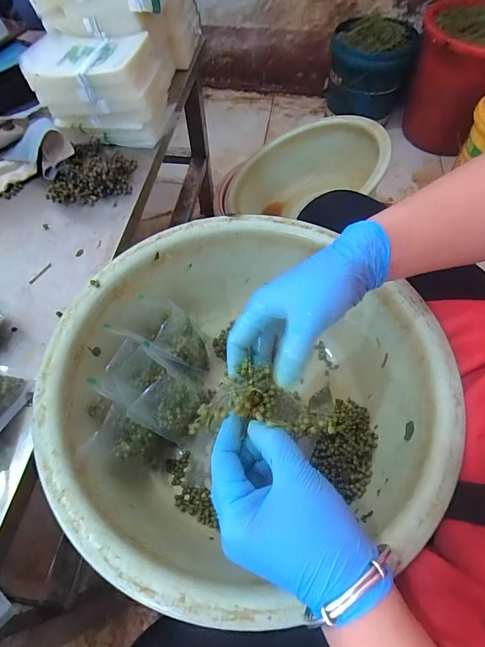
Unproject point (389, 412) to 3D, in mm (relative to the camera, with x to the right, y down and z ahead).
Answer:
(161, 98, 390)

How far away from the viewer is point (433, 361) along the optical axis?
0.337 m

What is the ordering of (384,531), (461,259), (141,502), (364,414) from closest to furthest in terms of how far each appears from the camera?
(384,531) < (461,259) < (141,502) < (364,414)

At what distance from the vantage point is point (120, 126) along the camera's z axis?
500mm

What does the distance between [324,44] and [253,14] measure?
0.265 m

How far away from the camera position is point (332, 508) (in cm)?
21.8

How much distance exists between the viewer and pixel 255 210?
102.5 cm

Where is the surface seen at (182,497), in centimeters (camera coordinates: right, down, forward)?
(-6.5, 18.8, 38.5)

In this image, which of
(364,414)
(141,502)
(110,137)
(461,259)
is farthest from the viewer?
(110,137)

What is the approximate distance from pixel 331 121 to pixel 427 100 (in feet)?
1.231

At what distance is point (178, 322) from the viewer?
41.8 cm

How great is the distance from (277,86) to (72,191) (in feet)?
4.034

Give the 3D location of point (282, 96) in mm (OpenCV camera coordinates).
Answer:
(156, -882, 1384)

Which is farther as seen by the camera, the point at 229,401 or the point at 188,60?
the point at 188,60

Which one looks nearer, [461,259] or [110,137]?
[461,259]

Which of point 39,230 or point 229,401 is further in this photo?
point 39,230

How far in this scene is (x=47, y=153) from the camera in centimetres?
47.3

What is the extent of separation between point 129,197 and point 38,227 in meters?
0.119

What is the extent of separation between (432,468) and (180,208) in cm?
67.2

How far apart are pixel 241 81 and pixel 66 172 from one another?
1189 millimetres

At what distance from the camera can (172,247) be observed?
0.419 m

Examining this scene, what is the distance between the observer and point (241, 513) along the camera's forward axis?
0.700ft

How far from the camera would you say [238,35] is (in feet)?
4.161
